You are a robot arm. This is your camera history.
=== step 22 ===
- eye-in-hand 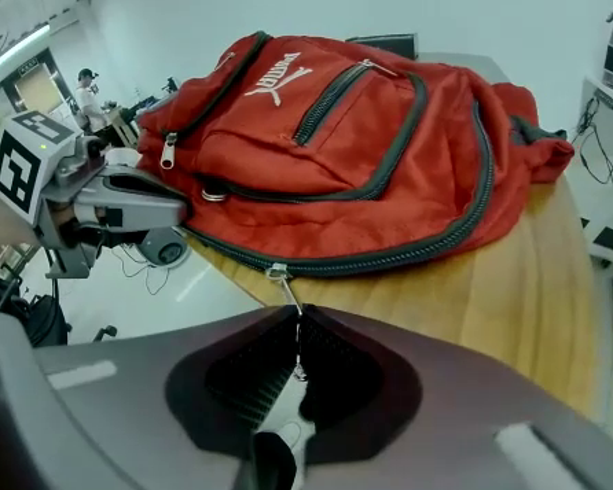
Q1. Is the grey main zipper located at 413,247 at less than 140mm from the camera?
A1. Yep.

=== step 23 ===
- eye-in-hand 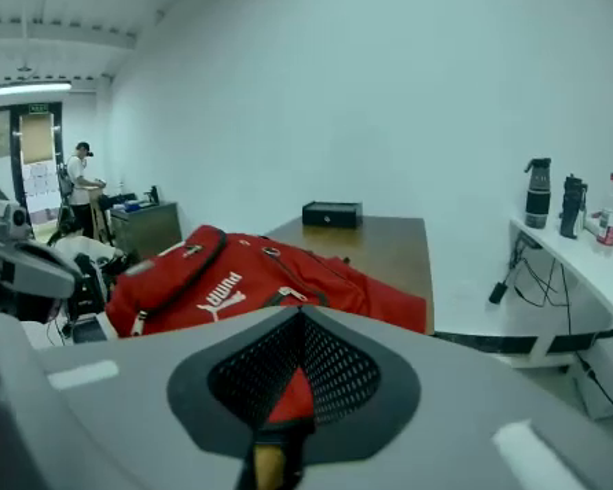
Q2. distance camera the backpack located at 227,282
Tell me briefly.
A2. Around 305mm.

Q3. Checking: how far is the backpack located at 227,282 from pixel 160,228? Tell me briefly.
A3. Close to 1905mm.

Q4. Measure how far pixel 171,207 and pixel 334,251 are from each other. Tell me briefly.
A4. Approximately 1836mm.

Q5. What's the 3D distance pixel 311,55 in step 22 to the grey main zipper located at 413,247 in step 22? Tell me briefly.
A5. That's roughly 207mm.

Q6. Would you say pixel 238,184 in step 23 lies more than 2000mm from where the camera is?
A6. Nope.

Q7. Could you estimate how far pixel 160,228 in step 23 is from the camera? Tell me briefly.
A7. Around 1720mm.

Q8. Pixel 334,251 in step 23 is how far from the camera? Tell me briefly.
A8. About 639mm from the camera.

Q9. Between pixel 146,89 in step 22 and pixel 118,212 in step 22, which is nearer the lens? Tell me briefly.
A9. pixel 118,212 in step 22

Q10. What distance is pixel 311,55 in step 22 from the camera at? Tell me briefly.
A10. 156mm, roughly.

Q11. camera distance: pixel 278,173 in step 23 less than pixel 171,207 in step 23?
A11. Yep.

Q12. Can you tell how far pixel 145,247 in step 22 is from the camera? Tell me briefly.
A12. Around 1248mm.

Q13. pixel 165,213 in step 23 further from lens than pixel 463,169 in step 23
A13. Yep.

